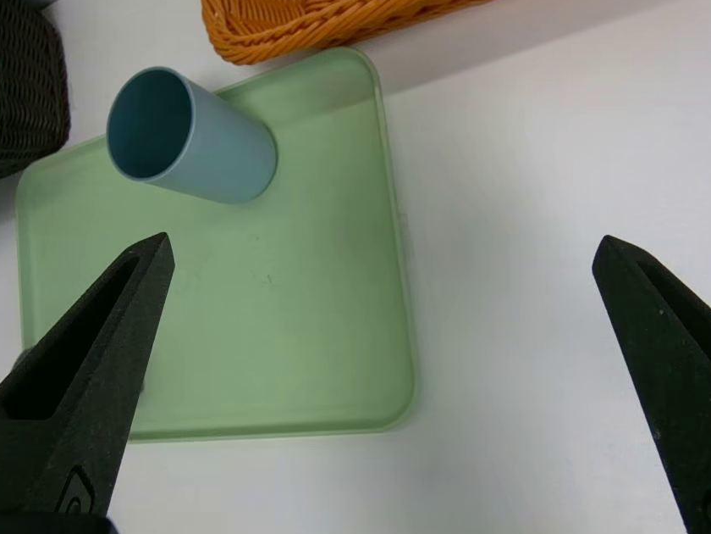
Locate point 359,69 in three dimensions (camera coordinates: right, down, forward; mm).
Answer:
(2, -141, 398)

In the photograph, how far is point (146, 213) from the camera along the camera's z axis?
46.8cm

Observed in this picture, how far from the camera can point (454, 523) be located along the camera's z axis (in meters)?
0.341

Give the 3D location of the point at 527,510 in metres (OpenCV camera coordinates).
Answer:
(0.101, 0.144, 0.325)

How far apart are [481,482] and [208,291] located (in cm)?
24.4

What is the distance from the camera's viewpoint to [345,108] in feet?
1.311

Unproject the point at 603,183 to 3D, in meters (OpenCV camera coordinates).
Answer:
(0.145, -0.049, 0.328)

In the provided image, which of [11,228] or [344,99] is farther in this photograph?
[11,228]

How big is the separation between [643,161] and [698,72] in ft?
0.182

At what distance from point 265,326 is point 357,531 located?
6.15 inches

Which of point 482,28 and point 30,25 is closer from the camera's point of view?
point 482,28

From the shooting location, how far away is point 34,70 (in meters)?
0.480

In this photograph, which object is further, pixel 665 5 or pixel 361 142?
pixel 361 142

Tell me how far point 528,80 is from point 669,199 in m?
0.111

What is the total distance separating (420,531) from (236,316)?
20.0 cm

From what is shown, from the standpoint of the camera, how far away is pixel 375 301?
375mm

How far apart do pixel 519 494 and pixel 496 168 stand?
200mm

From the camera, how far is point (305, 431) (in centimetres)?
38.6

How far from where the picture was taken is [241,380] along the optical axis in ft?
1.353

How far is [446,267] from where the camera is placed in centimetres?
36.0

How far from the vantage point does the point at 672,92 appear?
1.045 ft

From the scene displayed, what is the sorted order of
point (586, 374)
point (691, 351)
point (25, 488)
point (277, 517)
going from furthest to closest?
1. point (277, 517)
2. point (586, 374)
3. point (691, 351)
4. point (25, 488)

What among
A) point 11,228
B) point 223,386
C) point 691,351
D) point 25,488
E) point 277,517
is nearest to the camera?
point 25,488
